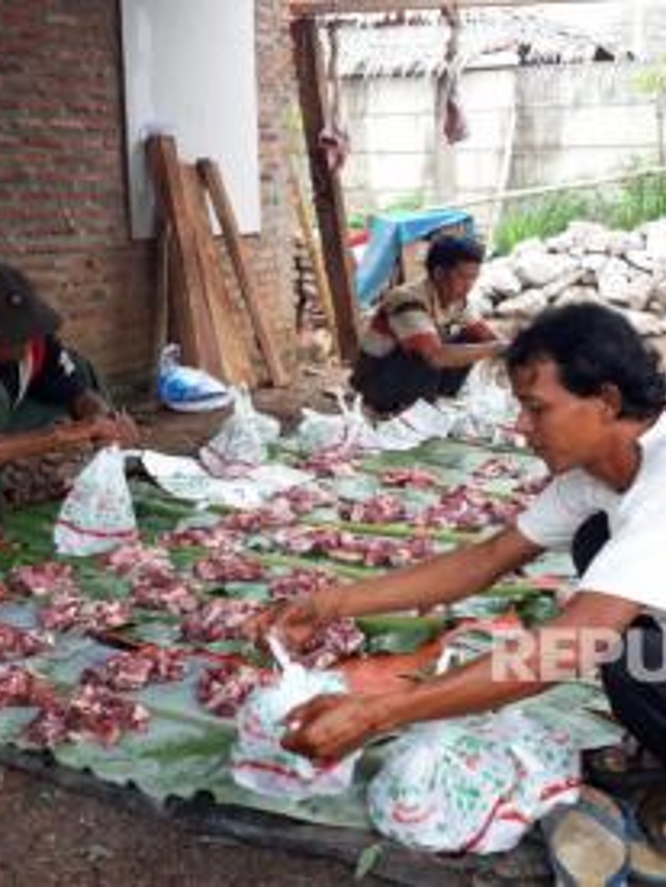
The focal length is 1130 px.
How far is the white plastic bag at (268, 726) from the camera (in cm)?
255.3
